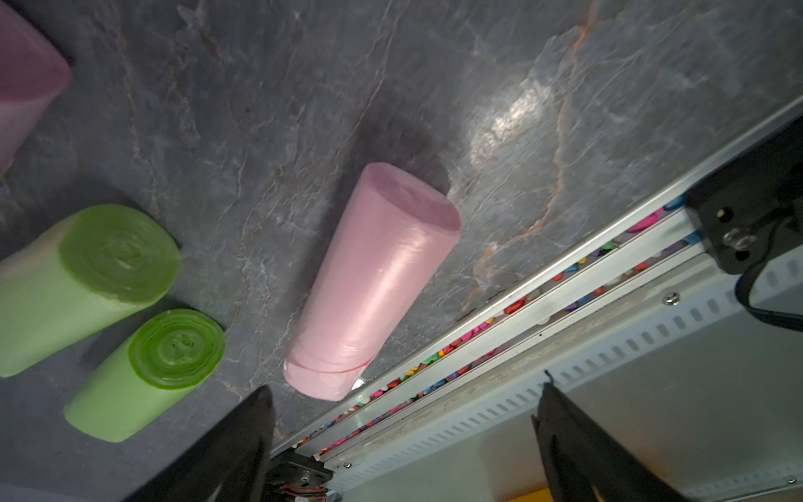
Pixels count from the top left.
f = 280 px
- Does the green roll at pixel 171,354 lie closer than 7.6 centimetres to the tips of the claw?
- No.
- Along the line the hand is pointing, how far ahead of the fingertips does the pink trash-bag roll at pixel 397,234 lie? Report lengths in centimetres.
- Around 3.9 centimetres.
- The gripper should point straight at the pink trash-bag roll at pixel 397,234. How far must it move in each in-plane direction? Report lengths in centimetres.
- 0.3 centimetres to the left; 4.2 centimetres up.
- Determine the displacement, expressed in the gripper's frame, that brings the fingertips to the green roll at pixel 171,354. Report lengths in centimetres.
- 13.8 centimetres to the left; 4.1 centimetres down; 5.9 centimetres forward.
